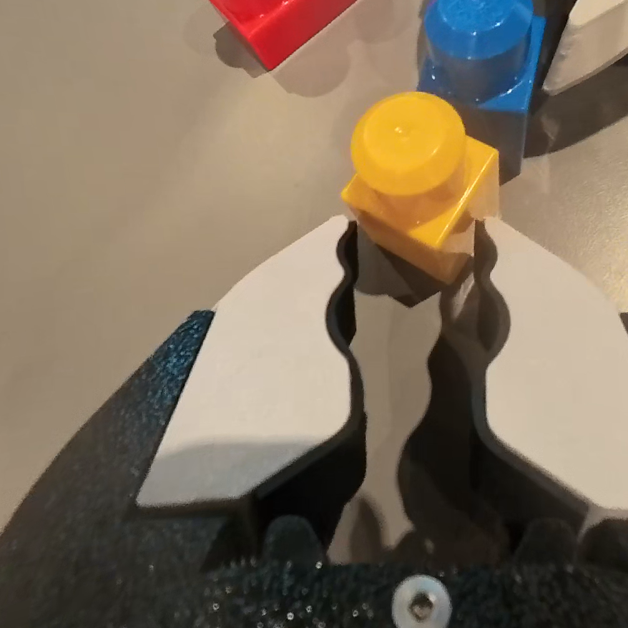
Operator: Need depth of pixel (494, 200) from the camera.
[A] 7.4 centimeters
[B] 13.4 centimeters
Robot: B
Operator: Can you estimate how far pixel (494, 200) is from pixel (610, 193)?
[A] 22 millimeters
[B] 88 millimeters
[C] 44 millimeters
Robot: C
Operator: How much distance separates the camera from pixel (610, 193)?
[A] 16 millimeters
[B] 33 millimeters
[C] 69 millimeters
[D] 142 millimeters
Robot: D
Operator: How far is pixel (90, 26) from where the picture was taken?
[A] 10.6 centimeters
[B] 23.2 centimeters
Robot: B
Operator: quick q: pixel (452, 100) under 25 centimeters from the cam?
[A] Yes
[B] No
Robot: A
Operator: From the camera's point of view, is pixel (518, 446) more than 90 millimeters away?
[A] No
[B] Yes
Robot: A
